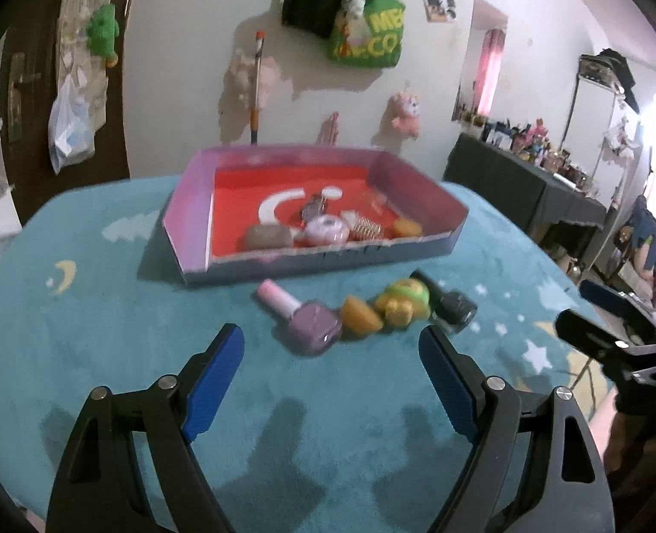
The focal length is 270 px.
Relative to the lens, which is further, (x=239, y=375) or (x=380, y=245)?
(x=380, y=245)

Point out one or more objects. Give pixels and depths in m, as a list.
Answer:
- spring [366, 229]: 0.298 m
- black bottle [452, 306]: 0.222 m
- pink round case [325, 231]: 0.274 m
- brown stone [268, 236]: 0.260 m
- red floor [235, 205]: 0.342 m
- purple nail polish bottle [300, 318]: 0.195 m

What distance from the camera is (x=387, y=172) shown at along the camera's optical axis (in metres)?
0.430

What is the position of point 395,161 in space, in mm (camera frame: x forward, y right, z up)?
(404, 111, 173)

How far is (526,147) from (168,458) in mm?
1941

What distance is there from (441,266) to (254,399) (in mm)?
249

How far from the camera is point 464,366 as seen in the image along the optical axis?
7.9cm

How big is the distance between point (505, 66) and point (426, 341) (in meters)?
1.884

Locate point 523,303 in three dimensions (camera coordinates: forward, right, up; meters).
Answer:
(0.260, 0.241, -0.048)

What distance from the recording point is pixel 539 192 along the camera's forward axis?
0.845 meters

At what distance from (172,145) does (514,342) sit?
1.418 meters

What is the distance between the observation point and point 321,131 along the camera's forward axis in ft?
3.850

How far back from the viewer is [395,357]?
0.198m

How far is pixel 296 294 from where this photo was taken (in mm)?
237

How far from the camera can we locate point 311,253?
225 mm

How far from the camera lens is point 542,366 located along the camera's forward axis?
189 millimetres

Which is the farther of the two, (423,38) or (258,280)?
(423,38)

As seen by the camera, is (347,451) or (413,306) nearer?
(347,451)
